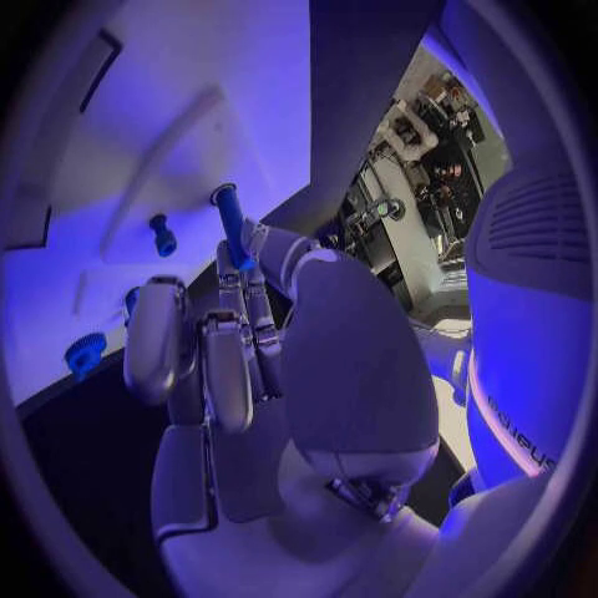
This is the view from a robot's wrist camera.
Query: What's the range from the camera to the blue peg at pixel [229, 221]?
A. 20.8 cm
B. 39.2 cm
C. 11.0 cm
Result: C.
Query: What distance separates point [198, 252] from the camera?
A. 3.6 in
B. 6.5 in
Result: B.
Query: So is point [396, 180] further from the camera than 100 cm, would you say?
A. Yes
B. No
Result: A.
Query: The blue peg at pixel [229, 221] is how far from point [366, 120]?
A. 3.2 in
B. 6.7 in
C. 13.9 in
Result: B.
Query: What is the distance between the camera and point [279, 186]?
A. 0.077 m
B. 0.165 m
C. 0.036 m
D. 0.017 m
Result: B.
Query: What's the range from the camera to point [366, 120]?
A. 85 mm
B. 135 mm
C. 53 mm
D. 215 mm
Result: B.
